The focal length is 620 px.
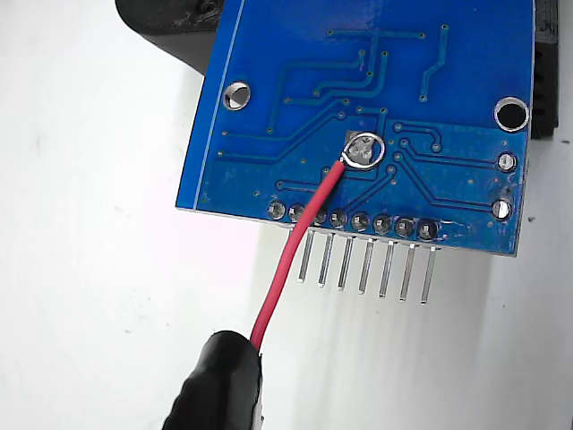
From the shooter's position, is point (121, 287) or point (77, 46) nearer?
point (121, 287)

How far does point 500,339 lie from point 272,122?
10.9cm

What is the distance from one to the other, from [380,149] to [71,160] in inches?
7.90

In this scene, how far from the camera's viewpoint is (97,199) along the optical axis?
0.915 ft

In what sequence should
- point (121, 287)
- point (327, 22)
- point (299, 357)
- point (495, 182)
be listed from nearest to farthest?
point (495, 182)
point (327, 22)
point (299, 357)
point (121, 287)

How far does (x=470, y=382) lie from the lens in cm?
19.9

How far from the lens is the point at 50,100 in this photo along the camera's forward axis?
0.308 m

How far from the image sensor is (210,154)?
6.33 inches

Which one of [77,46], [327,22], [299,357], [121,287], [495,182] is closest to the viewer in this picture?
[495,182]

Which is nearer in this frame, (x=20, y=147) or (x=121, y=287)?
(x=121, y=287)

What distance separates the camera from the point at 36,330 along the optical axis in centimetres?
28.2

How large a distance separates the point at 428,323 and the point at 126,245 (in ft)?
0.451

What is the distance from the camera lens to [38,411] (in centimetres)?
27.3

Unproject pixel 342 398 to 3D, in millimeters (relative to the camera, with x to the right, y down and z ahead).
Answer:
(14, 66, 216)

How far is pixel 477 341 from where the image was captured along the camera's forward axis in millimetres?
201

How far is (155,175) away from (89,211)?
0.042 meters

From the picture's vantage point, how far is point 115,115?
0.285 m

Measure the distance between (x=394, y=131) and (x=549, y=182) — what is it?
0.086 m

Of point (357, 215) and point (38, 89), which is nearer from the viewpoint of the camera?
point (357, 215)

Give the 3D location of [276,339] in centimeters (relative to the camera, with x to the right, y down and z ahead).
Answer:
(-1.0, 4.6, 23.1)

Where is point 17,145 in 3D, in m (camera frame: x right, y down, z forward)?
(-0.162, -0.041, 0.313)

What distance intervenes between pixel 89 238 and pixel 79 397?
3.03 inches

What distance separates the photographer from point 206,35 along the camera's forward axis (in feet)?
0.584
